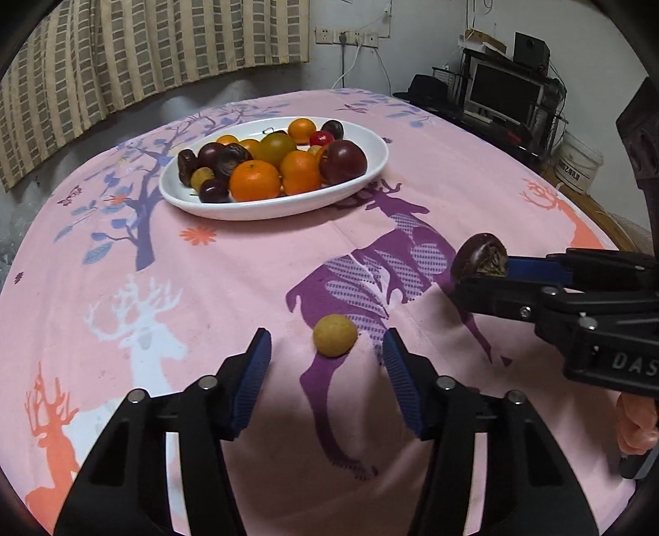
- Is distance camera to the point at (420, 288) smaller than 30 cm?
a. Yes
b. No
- a
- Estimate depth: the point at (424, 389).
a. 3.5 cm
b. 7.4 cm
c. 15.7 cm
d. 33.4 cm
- b
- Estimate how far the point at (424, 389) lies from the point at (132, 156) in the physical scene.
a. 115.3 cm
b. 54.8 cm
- b
